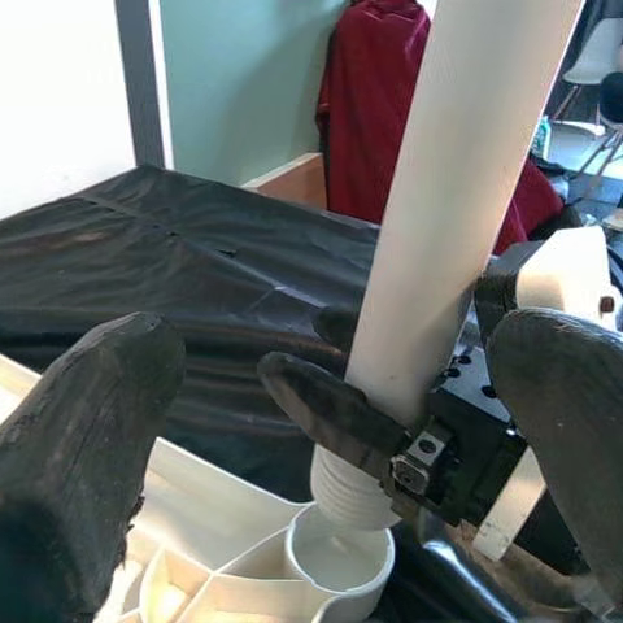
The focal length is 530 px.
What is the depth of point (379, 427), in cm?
19.5
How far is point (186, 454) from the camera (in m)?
0.32
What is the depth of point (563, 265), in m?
0.16
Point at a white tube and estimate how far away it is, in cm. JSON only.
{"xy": [493, 52], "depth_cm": 13.4}
